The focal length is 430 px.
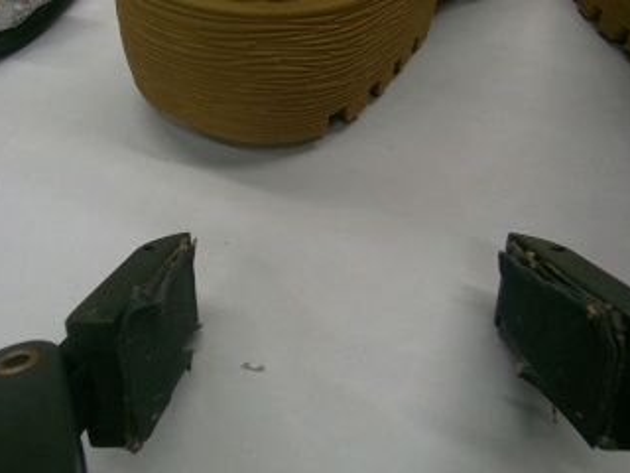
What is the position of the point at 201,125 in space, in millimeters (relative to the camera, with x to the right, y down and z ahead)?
(-35, -35, 132)

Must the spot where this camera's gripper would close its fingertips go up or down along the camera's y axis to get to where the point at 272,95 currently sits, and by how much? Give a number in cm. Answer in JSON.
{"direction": "up", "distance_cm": 4.6}

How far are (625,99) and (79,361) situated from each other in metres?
0.19

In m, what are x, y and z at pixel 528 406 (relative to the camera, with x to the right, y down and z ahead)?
(0.047, 0.038, 0.095)

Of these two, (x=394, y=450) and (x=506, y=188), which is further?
(x=506, y=188)

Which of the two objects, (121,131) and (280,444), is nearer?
(280,444)

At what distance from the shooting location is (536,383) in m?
0.08

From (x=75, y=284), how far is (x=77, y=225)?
20mm

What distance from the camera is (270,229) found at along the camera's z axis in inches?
4.80

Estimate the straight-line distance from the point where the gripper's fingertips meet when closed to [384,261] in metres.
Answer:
0.01

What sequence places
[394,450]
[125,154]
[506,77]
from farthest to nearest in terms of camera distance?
1. [506,77]
2. [125,154]
3. [394,450]

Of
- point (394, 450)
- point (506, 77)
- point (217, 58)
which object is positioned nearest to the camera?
point (394, 450)

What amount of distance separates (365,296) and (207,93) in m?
0.07

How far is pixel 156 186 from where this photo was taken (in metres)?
0.13

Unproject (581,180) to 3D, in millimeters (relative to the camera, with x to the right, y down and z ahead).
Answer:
(83, -18, 134)

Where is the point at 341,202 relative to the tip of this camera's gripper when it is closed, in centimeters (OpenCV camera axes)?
(0.0, -1.7, 1.5)

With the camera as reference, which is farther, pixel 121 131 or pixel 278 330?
pixel 121 131

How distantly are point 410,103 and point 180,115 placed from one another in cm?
8.0

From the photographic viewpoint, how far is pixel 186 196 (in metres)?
0.13

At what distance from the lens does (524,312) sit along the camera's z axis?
8.0cm

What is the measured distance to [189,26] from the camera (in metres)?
0.11

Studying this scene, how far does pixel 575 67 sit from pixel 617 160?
0.165 ft

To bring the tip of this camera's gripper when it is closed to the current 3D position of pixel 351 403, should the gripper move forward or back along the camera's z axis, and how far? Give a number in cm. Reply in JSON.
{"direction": "back", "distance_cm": 1.7}

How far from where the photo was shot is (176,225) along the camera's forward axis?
4.81 inches

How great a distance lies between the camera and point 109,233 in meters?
0.12

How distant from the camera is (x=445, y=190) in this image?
0.429ft
